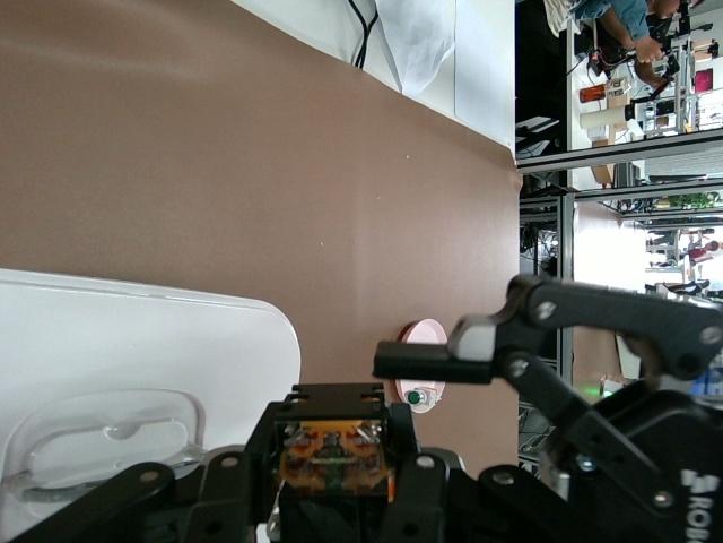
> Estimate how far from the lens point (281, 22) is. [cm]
The camera is 58.8 cm from point (281, 22).
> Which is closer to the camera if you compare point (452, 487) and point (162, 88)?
Point (452, 487).
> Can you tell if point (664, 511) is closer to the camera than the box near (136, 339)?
Yep
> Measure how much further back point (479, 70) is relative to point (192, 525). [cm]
By about 97.9 cm.
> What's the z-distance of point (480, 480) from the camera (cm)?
Close to 10.9 cm.
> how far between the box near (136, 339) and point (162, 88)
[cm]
It's about 29.8 cm.
